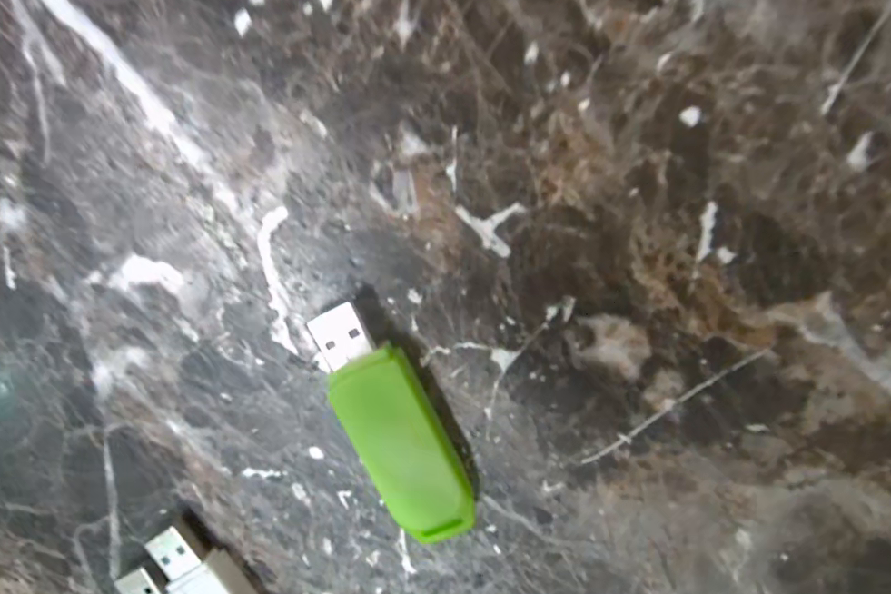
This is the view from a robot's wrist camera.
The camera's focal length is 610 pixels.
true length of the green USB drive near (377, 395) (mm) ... 55
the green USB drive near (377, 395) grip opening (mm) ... 20
